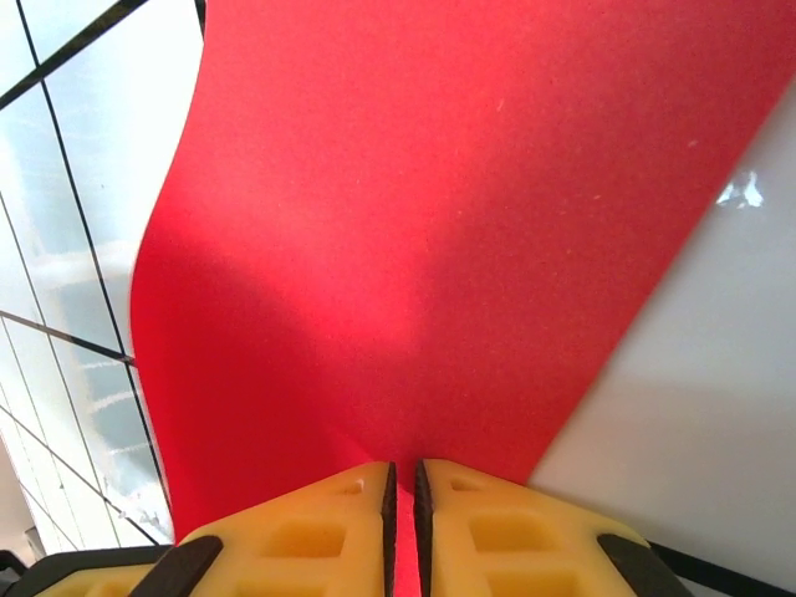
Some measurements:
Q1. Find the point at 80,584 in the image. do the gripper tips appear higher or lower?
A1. The gripper tips are higher in the image.

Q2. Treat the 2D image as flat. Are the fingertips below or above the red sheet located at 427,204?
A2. The fingertips appear below the red sheet located at 427,204 in the 2D image.

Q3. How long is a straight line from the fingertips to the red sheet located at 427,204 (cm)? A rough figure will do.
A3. About 5 cm from the red sheet located at 427,204.

